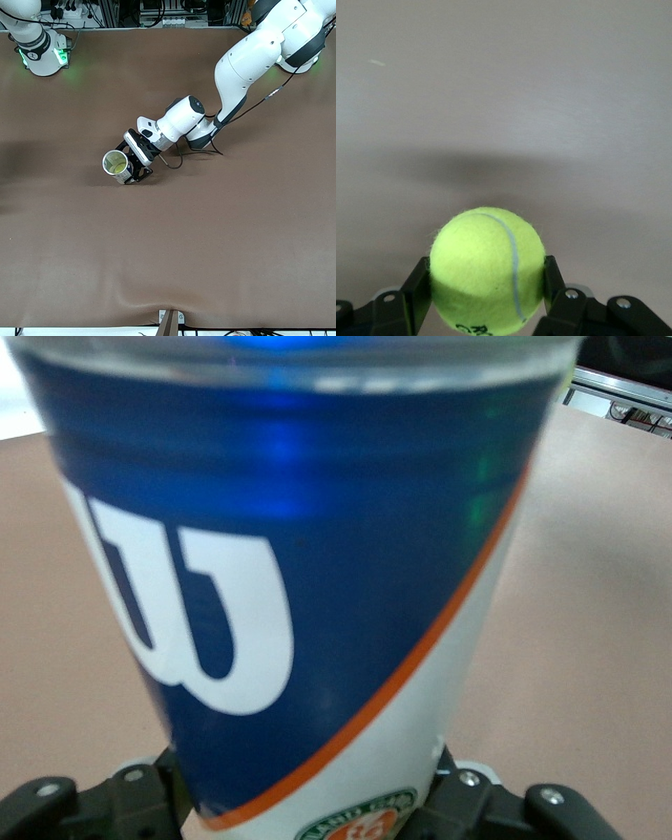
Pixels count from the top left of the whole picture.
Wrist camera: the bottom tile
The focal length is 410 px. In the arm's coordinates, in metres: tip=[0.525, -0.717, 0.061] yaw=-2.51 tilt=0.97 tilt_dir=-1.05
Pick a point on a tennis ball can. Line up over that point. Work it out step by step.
Tennis ball can: pixel (305, 598)
Going straight down, the gripper lands at: (313, 746)
Error right in the picture ≈ -0.011 m
Error up in the picture ≈ -0.029 m (measured parallel to the ground, though from here the point appears above the landing spot)
Picture right, in the arm's axes = (cos(yaw), sin(yaw)) = (cos(-2.51), sin(-2.51)) = (-0.807, -0.590)
Picture up, in the arm's axes = (-sin(yaw), cos(yaw)) = (0.590, -0.807)
Move = error right · picture right + error up · picture up = -0.011 · (-0.807, -0.590) + (-0.029) · (0.590, -0.807) = (-0.008, 0.030) m
New position = tip + move = (0.525, -0.717) + (-0.008, 0.030) = (0.517, -0.687) m
Distance to move = √((-0.008)² + 0.030²) = 0.031 m
Lined up before the move (within 0.02 m)? 0.031 ≥ 0.02, so no
